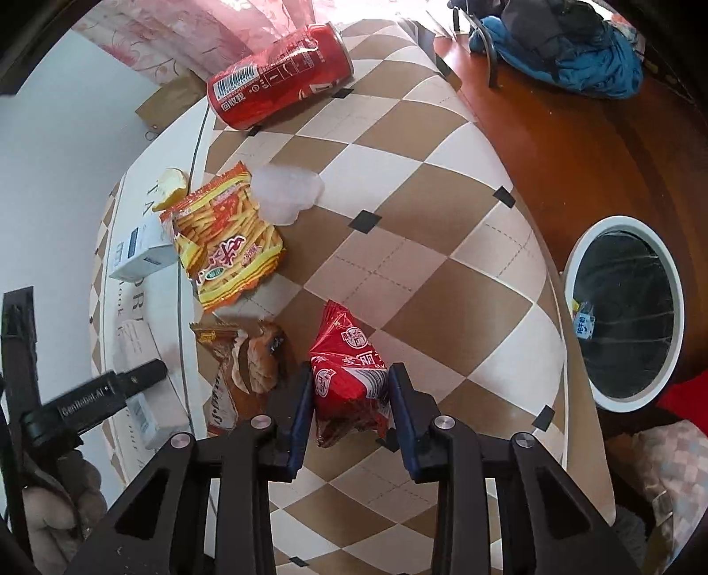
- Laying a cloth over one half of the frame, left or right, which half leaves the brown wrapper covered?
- Left.
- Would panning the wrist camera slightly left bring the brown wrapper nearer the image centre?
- Yes.
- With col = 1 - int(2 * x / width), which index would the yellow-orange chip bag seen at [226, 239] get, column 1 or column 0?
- Column 1.
